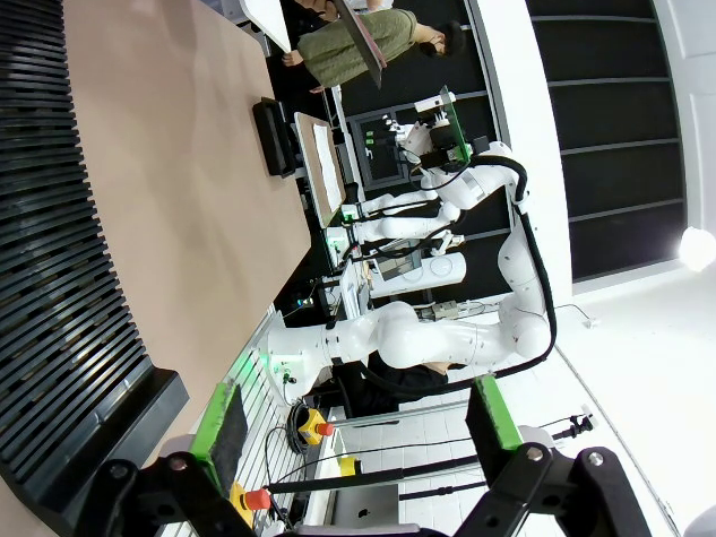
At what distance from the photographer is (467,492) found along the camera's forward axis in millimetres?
2555

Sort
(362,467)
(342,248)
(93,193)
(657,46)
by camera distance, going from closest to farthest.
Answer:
(93,193) → (342,248) → (362,467) → (657,46)

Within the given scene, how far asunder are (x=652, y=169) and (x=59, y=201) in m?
5.939

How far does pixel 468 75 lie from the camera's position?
169.49 inches

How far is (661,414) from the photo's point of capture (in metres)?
2.565

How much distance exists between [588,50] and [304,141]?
4177 mm

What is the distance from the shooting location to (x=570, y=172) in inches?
176.69

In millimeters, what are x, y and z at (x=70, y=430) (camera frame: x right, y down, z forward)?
(-191, 107, 210)

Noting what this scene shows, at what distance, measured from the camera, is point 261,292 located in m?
0.704

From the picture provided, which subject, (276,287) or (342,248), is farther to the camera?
(342,248)

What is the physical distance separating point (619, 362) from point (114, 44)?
431.9 cm

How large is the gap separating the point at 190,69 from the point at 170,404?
1.638 feet

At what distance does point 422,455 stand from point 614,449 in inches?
61.73

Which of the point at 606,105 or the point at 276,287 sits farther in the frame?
the point at 606,105

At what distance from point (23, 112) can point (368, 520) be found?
1.198 m

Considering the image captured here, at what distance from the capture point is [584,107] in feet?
13.746

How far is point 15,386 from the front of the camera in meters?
0.177

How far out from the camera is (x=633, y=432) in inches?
99.85

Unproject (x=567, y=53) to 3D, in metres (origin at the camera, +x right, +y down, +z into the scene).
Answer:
(2.487, -2.570, 3.971)

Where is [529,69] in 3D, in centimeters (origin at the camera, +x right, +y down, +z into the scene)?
(193.9, -225.6, 398.0)

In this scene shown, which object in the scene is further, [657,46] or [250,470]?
[657,46]

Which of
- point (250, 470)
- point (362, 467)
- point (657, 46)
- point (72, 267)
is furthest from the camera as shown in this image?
point (657, 46)

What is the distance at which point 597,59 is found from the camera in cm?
394.0
